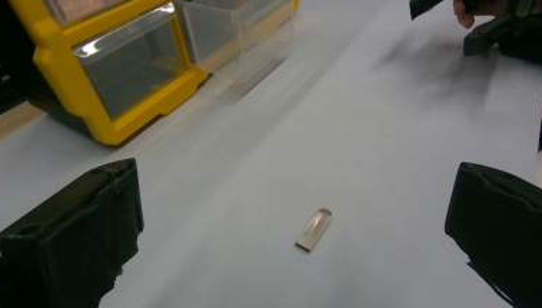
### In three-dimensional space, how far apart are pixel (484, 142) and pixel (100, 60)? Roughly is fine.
The distance is about 359 mm.

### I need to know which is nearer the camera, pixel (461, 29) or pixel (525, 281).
Pixel (525, 281), it seems.

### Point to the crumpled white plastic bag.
I can't see the crumpled white plastic bag here.

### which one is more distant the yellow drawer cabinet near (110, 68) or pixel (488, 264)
The yellow drawer cabinet near (110, 68) is the more distant one.

